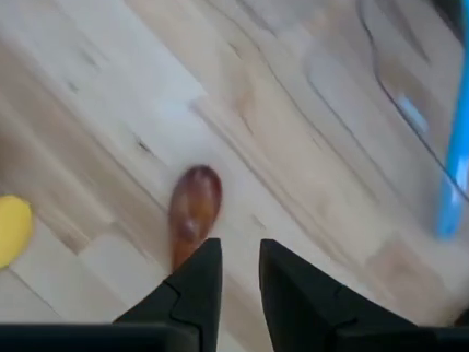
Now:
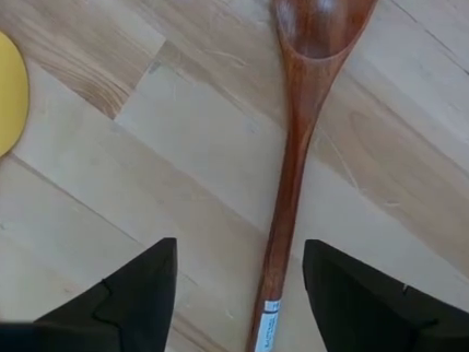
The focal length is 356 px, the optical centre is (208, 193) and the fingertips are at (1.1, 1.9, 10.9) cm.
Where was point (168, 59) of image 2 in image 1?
[114, 229]
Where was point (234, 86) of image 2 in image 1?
[145, 246]
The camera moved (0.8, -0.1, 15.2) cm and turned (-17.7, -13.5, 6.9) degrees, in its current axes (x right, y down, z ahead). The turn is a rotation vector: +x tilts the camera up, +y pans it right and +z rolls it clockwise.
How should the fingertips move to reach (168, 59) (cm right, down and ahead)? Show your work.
Same point in image 1: (114, 229)
Lens distortion: small
With the camera's turn undone = (114, 229) rotated by (17.7, 13.5, -6.9) degrees = (198, 124)
Disparity in y = 124 - 59 = 65 px
Pixels from centre = 124 - 193 = -69 px
Depth = (focal length * move down - pixels from centre * move ahead) / disparity = (356 * (-0.1) - (-69) * 15.2) / 65 = (-35.6 - (-1048.8)) / 65 = 1013.2 / 65 = 15.6 cm
Right of the camera = (x - centre x) * depth / focal length = (168 - 208) * 15.6 / 356 = -1.8 cm
Down from the camera = (y - centre y) * depth / focal length = (59 - 193) * 15.6 / 356 = -5.9 cm
From the fingertips = (right, down, depth) - fingertips = (-1.8, -5.9, 15.6) - (1.1, 1.9, 10.9) = (-2.9, -7.8, 4.7) cm
If I closed now, would that point be between the fingertips? no
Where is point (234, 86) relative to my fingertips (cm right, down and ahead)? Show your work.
Same point in image 1: (145, 246)
Lens distortion: small
With the camera's turn undone = (145, 246) rotated by (17.7, 13.5, -6.9) degrees = (230, 137)
Disparity in y = 137 - 86 = 51 px
Pixels from centre = 137 - 193 = -56 px
Depth = (focal length * move down - pixels from centre * move ahead) / disparity = (356 * (-0.1) - (-56) * 15.2) / 51 = (-35.6 - (-851.2)) / 51 = 815.6 / 51 = 16.0 cm
Right of the camera = (x - centre x) * depth / focal length = (234 - 208) * 16.0 / 356 = 1.2 cm
Down from the camera = (y - centre y) * depth / focal length = (86 - 193) * 16.0 / 356 = -4.8 cm
From the fingertips = (right, down, depth) - fingertips = (1.2, -4.8, 16.0) - (1.1, 1.9, 10.9) = (0.1, -6.7, 5.1) cm
If I closed now, would that point be between the fingertips? no
